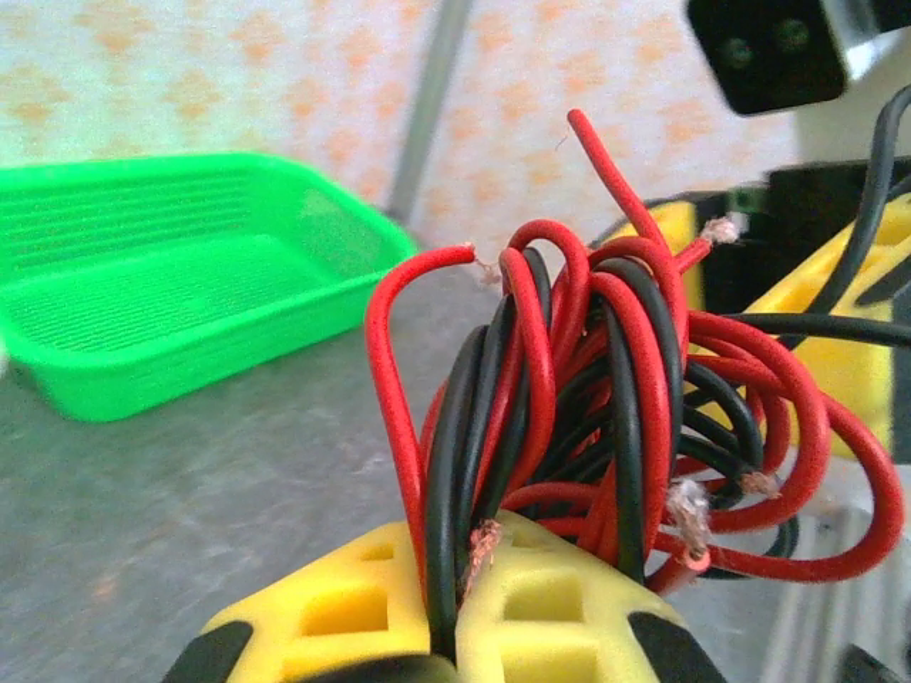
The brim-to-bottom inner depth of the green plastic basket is 9.3 cm.
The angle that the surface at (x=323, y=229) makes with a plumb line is 11 deg.
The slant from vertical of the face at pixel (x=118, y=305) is 90 deg.
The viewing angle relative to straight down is 56 deg.
